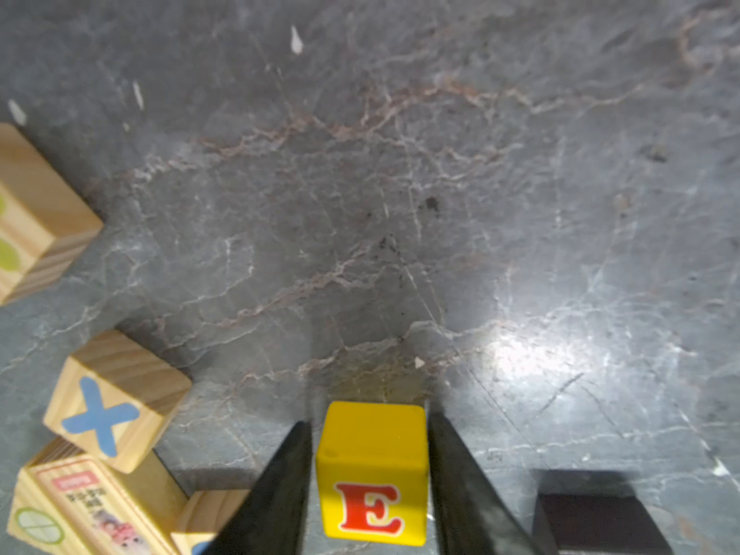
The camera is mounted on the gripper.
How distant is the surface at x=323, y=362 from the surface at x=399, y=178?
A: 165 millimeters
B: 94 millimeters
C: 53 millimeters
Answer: C: 53 millimeters
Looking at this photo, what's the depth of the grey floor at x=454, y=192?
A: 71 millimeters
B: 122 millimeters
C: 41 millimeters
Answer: A: 71 millimeters
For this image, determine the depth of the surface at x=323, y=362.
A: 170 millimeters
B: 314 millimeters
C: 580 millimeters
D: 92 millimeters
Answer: D: 92 millimeters
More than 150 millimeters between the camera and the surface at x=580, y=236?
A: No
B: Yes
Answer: A: No
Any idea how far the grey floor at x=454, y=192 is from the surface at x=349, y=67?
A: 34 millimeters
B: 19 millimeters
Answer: A: 34 millimeters
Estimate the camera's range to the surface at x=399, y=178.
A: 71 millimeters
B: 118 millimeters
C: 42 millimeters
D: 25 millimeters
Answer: A: 71 millimeters
